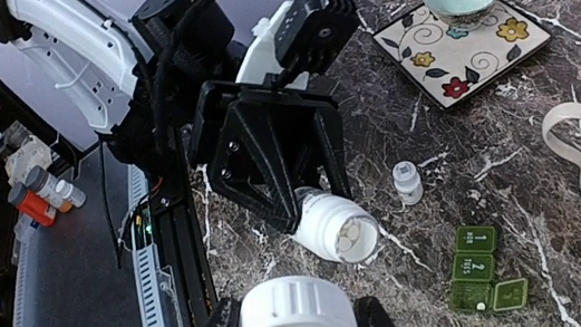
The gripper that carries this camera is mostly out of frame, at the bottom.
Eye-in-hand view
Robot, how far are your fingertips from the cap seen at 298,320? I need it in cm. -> My estimate: 2.3 centimetres.
